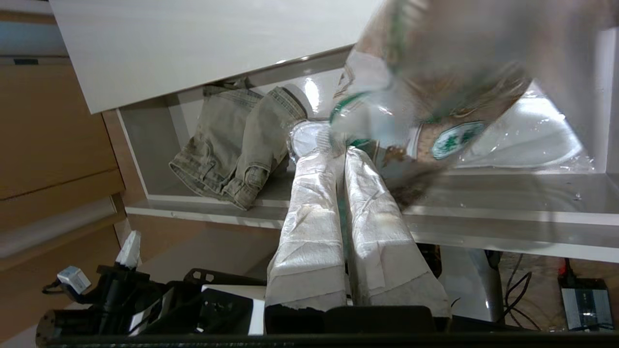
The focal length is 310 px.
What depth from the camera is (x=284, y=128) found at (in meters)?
0.68

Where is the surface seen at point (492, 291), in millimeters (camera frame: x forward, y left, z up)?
(841, -491, -324)

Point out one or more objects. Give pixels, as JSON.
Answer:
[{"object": "packet", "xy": [435, 97]}]

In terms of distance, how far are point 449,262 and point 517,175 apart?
1.434 feet

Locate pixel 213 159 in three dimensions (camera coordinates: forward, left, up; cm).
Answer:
(80.3, 25.3, 3.4)

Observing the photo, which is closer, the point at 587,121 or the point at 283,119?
the point at 587,121

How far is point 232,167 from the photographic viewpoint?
31.43 inches

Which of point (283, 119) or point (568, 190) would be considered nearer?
point (568, 190)

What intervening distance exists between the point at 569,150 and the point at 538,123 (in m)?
0.06

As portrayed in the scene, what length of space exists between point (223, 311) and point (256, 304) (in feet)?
0.14

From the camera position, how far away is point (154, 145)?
0.92 meters

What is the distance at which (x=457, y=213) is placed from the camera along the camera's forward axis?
0.50 m

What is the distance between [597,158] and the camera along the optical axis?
1.552 ft

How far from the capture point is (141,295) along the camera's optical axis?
634 mm

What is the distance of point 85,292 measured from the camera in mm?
571

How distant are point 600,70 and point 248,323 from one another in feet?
1.92

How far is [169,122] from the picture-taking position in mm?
942
